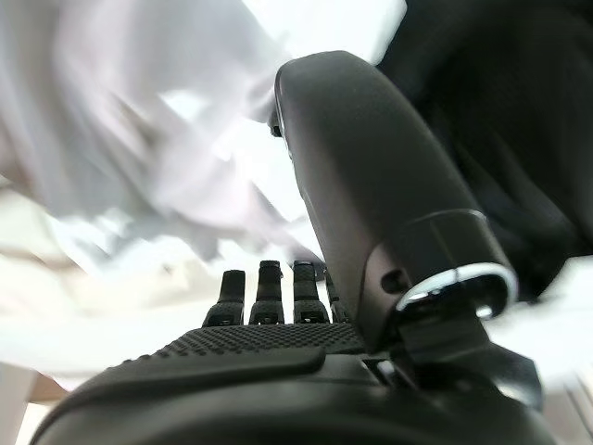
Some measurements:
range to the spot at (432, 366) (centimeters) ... 4.7
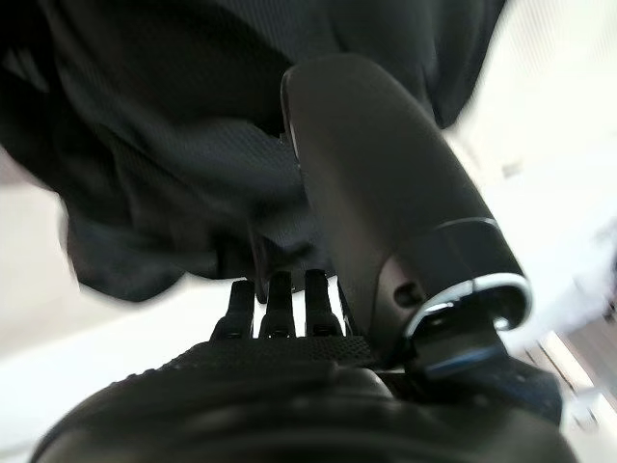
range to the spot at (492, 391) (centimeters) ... 5.0
